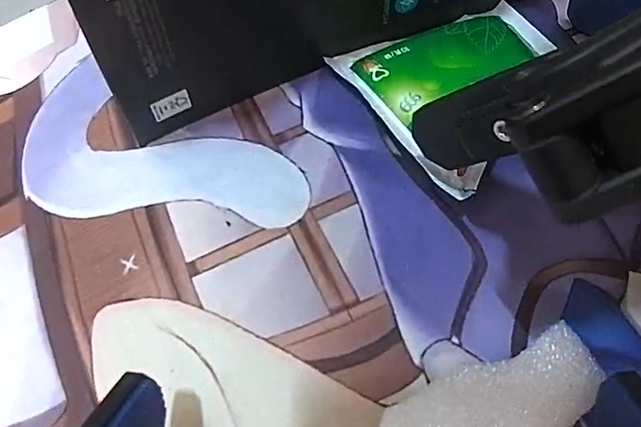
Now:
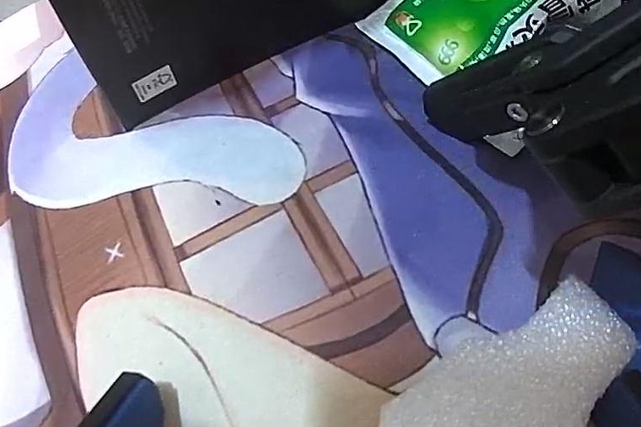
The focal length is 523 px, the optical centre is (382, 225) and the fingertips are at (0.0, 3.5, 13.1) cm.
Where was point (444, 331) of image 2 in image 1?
[430, 352]
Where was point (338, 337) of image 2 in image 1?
[335, 354]
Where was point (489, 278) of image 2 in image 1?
[471, 308]
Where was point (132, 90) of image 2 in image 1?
[149, 110]
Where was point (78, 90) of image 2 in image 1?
[93, 100]
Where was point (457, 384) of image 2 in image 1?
[451, 398]
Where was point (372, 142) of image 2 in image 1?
[371, 175]
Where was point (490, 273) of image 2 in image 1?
[472, 304]
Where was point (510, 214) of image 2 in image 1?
[492, 252]
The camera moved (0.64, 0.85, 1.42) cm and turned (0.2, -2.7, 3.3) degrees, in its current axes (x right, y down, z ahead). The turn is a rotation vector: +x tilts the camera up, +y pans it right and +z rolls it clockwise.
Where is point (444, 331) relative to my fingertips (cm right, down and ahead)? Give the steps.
Same point in image 1: (430, 352)
Lens distortion: too large to triangulate
Estimated depth ≈ 12.1 cm
Right of the camera = (x − centre x) × depth / focal length = (444 − 382) × 12.1 / 523 = 1.4 cm
Down from the camera = (y − centre y) × depth / focal length = (331 − 225) × 12.1 / 523 = 2.5 cm
Offset = (right, down, depth) − fingertips = (1.4, 2.5, 12.1) − (0.0, 3.5, 13.1) = (1.4, -1.0, -1.0) cm
Is that point where the fingertips would close? maybe
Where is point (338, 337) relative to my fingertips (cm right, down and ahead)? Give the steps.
Same point in image 1: (335, 354)
Lens distortion: small
Corrected for the turn = (335, 354) rotated by (-0.2, 2.7, -3.3) degrees = (367, 357)
Shift in x = 367 − 338 = 29 px
Pixels from centre = 367 − 382 = -15 px
Depth = (focal length × move right − pixels from centre × move ahead) / shift = (523 × 0.64 − (-15) × 1.42) / 29 = (334.72 − (-21.3)) / 29 = 356.02 / 29 = 12.3 cm
Right of the camera = (x − centre x) × depth / focal length = (338 − 382) × 12.3 / 523 = -1.0 cm
Down from the camera = (y − centre y) × depth / focal length = (337 − 225) × 12.3 / 523 = 2.6 cm
Offset = (right, down, depth) − fingertips = (-1.0, 2.6, 12.3) − (0.0, 3.5, 13.1) = (-1.0, -0.9, -0.8) cm
Is that point where the fingertips would close? yes
